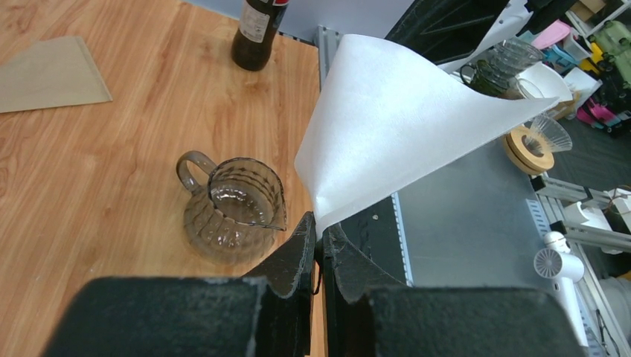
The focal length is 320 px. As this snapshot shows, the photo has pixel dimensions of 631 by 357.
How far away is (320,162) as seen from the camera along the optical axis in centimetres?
13.4

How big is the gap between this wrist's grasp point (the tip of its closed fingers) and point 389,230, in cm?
35.5

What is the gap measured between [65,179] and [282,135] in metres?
0.275

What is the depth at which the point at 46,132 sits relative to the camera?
361mm

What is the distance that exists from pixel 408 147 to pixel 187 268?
309 millimetres

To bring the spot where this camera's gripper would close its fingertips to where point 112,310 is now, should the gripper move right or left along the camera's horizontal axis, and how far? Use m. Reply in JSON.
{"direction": "left", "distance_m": 0.019}

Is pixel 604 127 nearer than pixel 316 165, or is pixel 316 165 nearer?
pixel 316 165

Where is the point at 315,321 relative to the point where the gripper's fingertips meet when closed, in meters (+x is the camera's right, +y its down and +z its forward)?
(-0.006, 0.148, 0.229)

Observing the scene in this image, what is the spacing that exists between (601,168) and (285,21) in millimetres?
3406

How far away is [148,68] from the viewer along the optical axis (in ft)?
1.506

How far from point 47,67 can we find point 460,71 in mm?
767

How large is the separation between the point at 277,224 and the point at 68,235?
0.695 ft

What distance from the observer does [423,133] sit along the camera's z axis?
12.4 centimetres

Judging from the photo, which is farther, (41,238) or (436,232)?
(436,232)

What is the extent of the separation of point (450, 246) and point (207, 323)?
547 mm

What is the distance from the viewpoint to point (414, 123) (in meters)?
0.126

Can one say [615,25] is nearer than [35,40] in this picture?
No

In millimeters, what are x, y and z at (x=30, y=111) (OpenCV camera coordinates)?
(-334, -80, 364)

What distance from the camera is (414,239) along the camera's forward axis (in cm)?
49.9

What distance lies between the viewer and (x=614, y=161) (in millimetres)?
3053

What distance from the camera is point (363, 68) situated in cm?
13.5

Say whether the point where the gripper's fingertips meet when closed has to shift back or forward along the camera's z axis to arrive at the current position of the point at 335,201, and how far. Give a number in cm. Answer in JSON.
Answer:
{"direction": "back", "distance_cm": 2.4}

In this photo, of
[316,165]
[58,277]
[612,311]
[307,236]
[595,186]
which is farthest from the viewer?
[595,186]

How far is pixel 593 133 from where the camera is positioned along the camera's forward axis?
10.509 ft

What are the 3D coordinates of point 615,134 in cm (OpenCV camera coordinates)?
(306.6, -49.2, 332.1)

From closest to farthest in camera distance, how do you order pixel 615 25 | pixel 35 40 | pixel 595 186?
pixel 35 40 < pixel 595 186 < pixel 615 25

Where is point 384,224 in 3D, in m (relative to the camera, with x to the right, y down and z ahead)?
(0.095, 0.065, 0.487)
